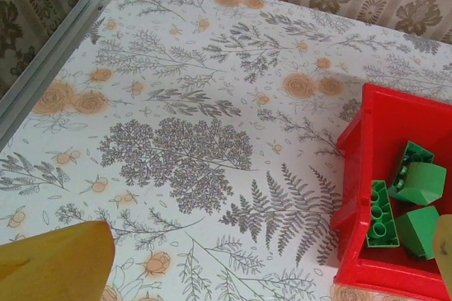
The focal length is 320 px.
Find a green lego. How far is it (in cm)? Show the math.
Location: (382, 236)
Endpoints: (382, 181), (382, 246)
Size in the image = 246 - 181 = 65 px
Real size ≈ 6.3 cm
Distance = focal length * real size / size in the image = 320 * 6.3 / 65 = 31.0 cm
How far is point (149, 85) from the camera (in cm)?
37.5
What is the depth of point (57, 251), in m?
0.07
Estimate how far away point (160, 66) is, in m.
0.39
